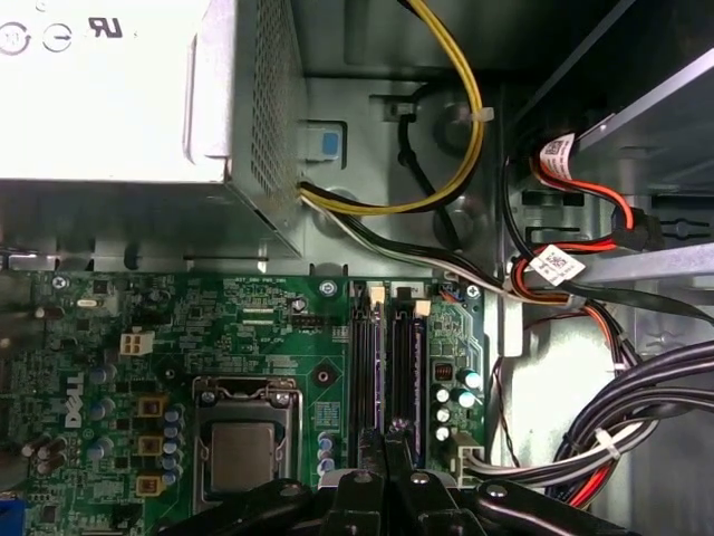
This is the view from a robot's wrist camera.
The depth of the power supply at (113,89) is 8 centimetres.
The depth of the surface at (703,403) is 15 centimetres.
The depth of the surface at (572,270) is 15 centimetres.
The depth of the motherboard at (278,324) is 22 centimetres.
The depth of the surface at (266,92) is 12 centimetres.
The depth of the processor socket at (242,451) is 21 centimetres.
